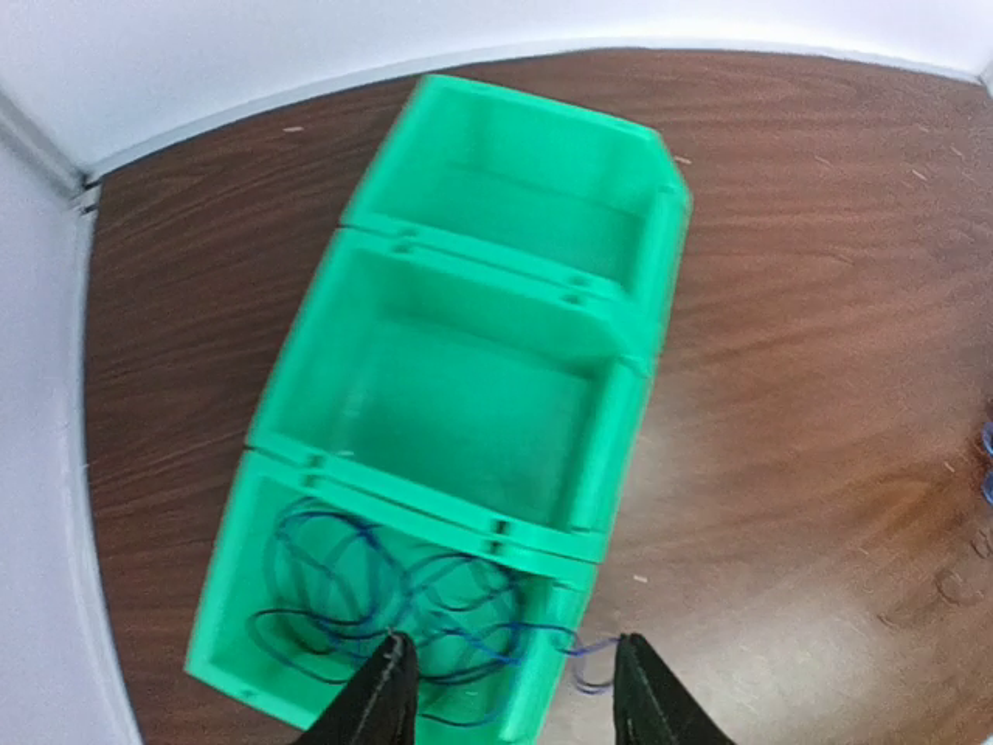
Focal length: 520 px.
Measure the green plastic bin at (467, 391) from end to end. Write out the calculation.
Actual size ≈ 18.5 cm
Endpoints: (286, 341), (632, 445)
Size in the image = sqrt((632 - 286)^2 + (445 - 341)^2) = 361 px
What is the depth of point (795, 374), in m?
0.328
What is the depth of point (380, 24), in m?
0.348
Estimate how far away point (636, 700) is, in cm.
7.4
